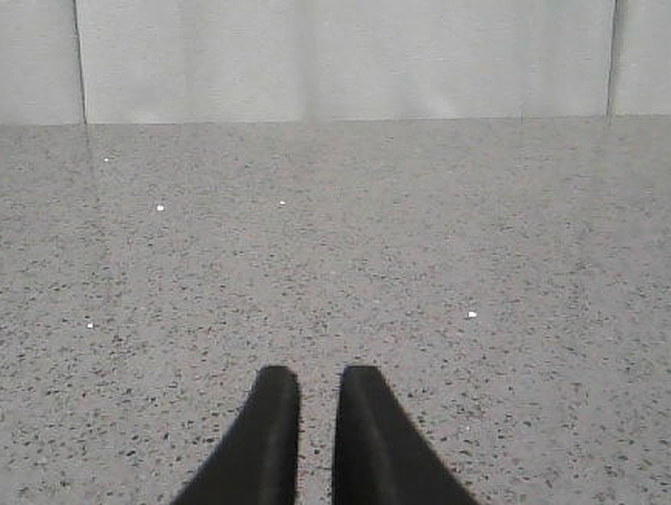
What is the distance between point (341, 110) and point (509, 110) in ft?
0.464

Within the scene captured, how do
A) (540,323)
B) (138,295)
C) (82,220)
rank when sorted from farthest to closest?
(82,220) → (138,295) → (540,323)

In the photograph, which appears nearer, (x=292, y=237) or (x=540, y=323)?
(x=540, y=323)

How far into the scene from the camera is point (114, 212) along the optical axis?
0.446 m

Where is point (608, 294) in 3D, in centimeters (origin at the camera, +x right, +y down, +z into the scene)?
(12.5, 1.9, 35.5)

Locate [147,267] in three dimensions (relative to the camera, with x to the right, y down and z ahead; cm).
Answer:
(-9.4, 0.8, 37.9)

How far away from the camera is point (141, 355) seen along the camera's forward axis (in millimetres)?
307

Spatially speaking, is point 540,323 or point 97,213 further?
point 97,213

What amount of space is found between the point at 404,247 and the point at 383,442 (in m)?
0.312

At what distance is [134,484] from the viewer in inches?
9.52

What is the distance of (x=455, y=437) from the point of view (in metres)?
0.262

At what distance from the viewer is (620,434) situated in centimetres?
26.5

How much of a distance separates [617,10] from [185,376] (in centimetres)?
48.8

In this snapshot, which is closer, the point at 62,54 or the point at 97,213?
the point at 97,213

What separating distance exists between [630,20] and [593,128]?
0.314 ft

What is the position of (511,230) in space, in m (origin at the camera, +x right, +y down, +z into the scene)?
(0.097, -0.012, 0.420)

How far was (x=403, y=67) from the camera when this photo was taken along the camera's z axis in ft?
2.038

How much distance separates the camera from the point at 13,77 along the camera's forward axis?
23.37 inches

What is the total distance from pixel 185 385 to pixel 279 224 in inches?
6.18

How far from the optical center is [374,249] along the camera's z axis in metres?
0.400

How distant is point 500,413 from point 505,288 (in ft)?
0.321

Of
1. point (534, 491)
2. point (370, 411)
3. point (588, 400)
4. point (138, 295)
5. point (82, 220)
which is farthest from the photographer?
point (82, 220)

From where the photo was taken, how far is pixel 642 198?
466mm
